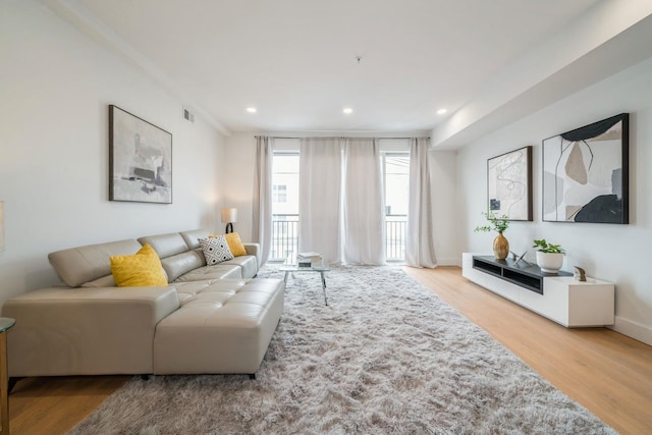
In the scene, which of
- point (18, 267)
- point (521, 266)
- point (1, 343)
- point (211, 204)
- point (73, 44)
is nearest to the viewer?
point (1, 343)

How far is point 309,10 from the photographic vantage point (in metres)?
2.01

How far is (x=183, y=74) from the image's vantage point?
296cm

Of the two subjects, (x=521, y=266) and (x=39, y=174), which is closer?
(x=39, y=174)

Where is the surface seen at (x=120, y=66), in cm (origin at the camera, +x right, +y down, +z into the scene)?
(-203, -149, 251)

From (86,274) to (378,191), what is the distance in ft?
14.3

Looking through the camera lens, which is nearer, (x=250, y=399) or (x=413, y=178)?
(x=250, y=399)

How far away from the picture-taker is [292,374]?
5.46ft

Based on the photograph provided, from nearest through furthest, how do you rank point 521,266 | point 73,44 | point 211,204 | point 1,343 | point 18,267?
point 1,343 → point 18,267 → point 73,44 → point 521,266 → point 211,204

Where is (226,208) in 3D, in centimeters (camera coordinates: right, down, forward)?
(-182, -17, 464)

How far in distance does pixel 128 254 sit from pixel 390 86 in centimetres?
340

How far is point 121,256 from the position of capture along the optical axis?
78.0 inches

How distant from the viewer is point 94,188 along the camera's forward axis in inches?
88.7

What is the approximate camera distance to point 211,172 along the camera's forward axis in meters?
4.52

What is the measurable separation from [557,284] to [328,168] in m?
3.80

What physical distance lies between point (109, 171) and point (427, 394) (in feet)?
10.4

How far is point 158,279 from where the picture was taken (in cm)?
204

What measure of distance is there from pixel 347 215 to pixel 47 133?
411 cm

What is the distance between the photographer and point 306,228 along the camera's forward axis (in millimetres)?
5059

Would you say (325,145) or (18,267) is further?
(325,145)

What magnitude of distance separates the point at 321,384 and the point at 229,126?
15.1ft

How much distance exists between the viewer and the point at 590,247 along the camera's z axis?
2547mm

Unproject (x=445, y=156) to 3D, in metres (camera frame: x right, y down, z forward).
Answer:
(2.45, -1.25, 5.18)
